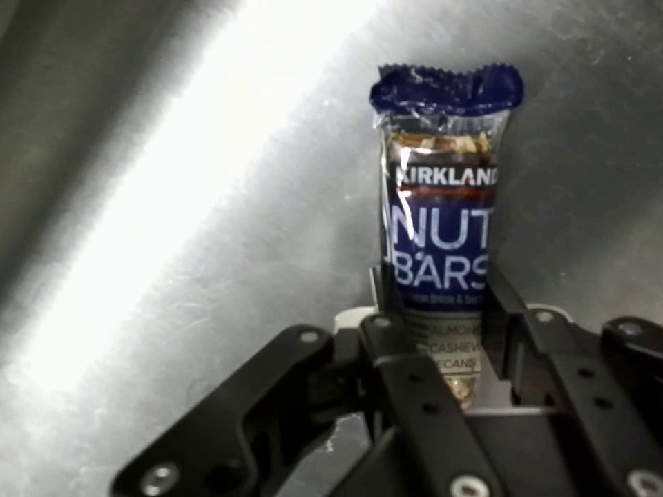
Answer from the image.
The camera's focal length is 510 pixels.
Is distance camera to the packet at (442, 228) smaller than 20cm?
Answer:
yes
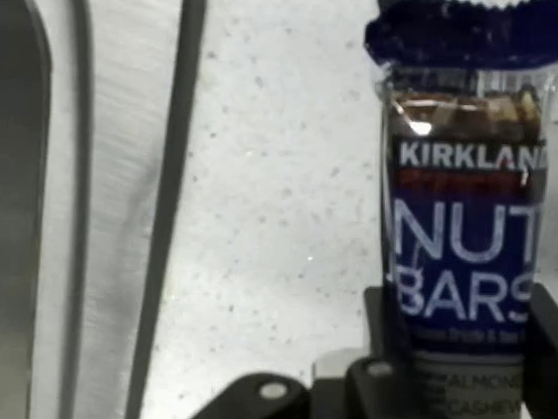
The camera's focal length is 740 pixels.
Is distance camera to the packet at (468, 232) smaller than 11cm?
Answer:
no
